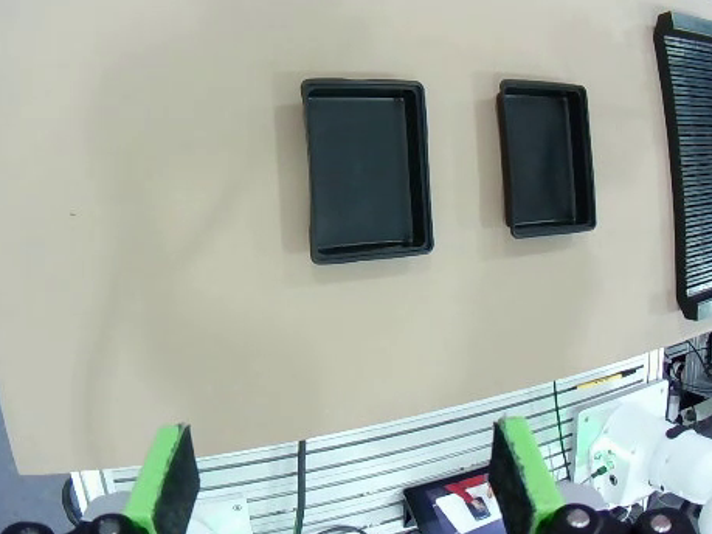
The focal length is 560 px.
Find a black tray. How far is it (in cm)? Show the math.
Pixel: (365, 126)
Opposite edges: (362, 81), (372, 258)
Apparent size = √((372 − 362)² + (258 − 81)²) = 177 px
Real size ≈ 18.9 cm
Distance = focal length × real size / apparent size = 560 × 18.9 / 177 = 59.8 cm
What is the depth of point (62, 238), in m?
0.513
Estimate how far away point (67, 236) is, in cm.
51.5
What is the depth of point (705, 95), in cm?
74.8
